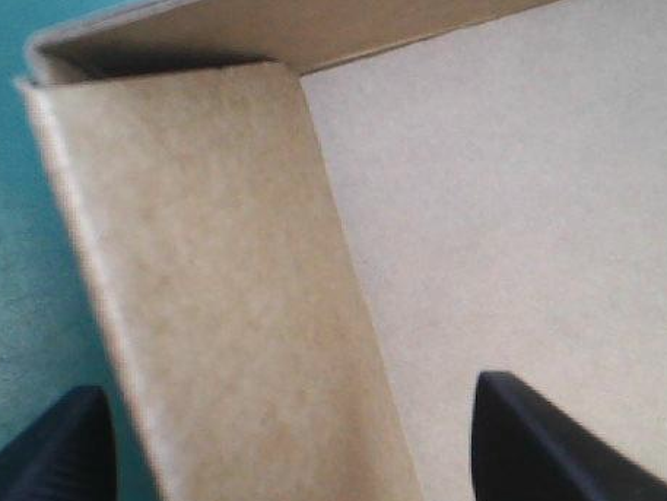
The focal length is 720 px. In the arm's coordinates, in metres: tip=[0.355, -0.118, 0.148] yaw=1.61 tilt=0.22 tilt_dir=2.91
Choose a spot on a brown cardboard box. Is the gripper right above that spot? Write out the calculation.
Brown cardboard box: pixel (539, 186)
Going straight down, the gripper lands at: (275, 326)
Error right in the picture ≈ 0.066 m
Error up in the picture ≈ 0.033 m
Picture right, in the arm's axes = (cos(yaw), sin(yaw)) = (cos(1.61), sin(1.61)) = (-0.039, 0.999)
Picture up, in the arm's axes = (-sin(yaw), cos(yaw)) = (-0.999, -0.039)
Move = error right · picture right + error up · picture up = 0.066 · (-0.039, 0.999) + 0.033 · (-0.999, -0.039) = (-0.036, 0.065) m
Target = tip + move = (0.355, -0.118) + (-0.036, 0.065) = (0.319, -0.053) m
Length of the move = √((-0.036)² + 0.065²) = 0.074 m
Lined up (within 0.02 m)? 0.074 ≥ 0.02, so no
